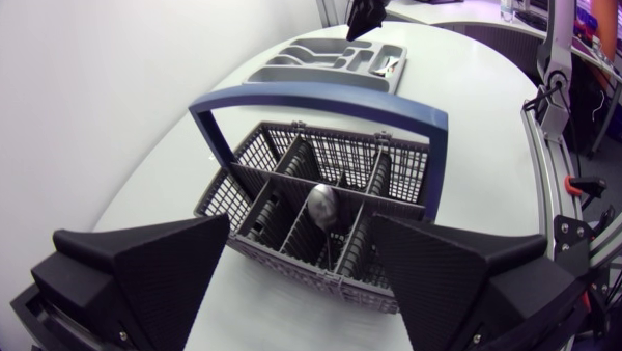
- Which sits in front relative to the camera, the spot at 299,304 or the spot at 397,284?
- The spot at 397,284.
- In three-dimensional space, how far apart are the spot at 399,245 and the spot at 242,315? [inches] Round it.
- About 10in.
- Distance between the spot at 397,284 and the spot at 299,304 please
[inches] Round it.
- About 8in.
